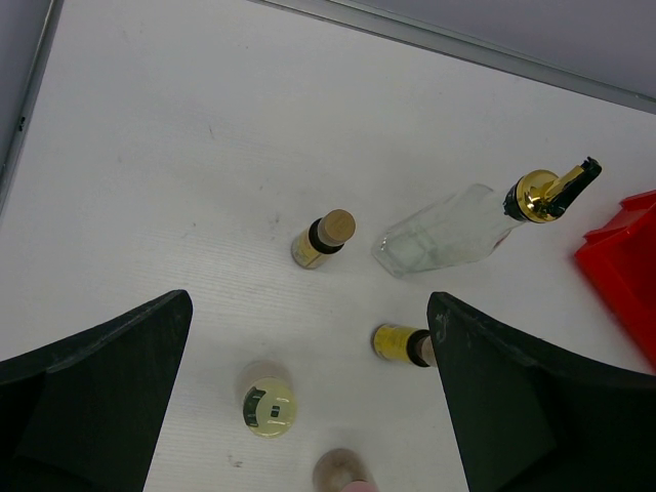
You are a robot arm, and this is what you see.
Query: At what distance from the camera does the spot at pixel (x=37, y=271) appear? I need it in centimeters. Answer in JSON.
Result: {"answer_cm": 42.0}
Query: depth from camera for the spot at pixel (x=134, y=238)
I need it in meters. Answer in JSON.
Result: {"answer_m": 0.444}
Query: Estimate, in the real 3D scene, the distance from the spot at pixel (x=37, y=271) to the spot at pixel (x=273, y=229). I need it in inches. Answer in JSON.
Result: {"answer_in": 10.0}
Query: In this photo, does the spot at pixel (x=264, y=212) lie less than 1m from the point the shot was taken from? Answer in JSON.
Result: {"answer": true}
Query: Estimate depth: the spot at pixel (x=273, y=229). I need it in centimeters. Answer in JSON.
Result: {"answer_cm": 47.7}
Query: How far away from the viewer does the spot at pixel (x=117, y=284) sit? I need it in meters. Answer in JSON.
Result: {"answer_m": 0.434}
